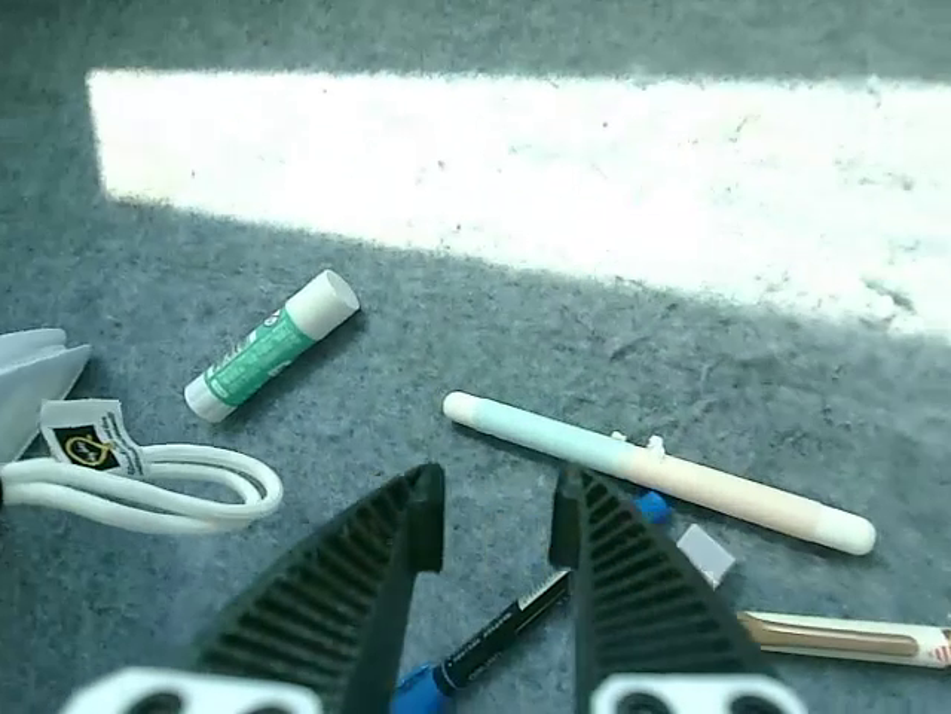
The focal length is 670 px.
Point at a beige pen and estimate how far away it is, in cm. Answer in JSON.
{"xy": [847, 637], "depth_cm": 18.6}
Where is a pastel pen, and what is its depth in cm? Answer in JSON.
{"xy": [654, 473], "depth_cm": 21.3}
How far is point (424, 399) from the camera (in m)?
0.257
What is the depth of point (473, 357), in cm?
25.2
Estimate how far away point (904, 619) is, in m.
0.191
